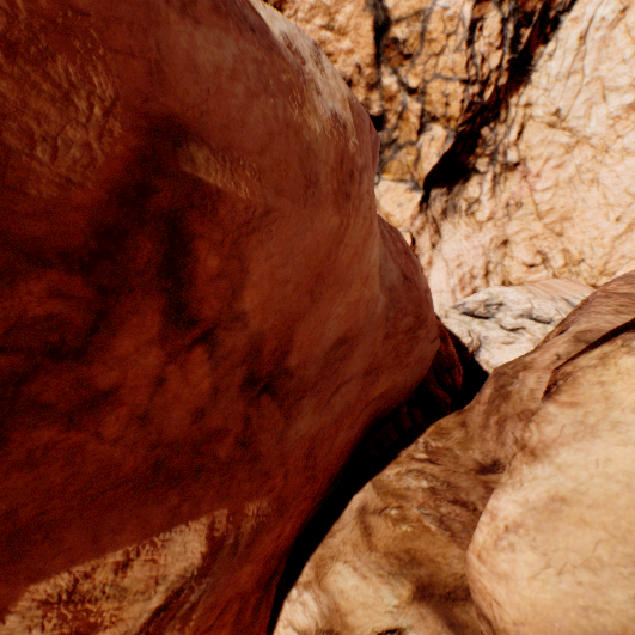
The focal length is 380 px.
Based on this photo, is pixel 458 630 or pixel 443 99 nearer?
pixel 458 630

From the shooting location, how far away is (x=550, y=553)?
3257 millimetres

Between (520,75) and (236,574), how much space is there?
25.8 metres

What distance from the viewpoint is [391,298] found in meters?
7.03

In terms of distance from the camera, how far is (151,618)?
13.2 ft

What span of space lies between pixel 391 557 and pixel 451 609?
1037 millimetres

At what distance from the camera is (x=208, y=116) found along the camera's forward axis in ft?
7.88

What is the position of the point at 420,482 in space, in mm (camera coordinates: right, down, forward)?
(1722, 2780, 6547)

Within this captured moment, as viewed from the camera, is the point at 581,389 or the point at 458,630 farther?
the point at 458,630

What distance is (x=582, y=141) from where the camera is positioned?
2199 cm

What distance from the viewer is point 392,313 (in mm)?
7089

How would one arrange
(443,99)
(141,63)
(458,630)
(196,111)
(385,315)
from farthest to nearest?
(443,99) > (385,315) > (458,630) > (196,111) > (141,63)

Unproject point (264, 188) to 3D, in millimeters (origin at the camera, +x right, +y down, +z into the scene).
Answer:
(-404, -980, 2876)

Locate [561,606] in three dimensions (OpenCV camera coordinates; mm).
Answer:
(1873, 2228, 3036)

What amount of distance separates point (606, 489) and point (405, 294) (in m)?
4.59

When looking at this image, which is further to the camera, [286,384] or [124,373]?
[286,384]

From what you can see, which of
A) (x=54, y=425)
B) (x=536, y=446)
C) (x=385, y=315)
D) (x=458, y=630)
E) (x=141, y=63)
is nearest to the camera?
(x=141, y=63)

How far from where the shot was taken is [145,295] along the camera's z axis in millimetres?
2505

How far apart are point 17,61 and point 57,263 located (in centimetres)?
91

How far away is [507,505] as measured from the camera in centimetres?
371

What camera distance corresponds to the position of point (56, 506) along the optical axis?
10.0 ft

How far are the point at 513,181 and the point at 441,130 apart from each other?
5.43 m

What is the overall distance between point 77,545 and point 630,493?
473cm
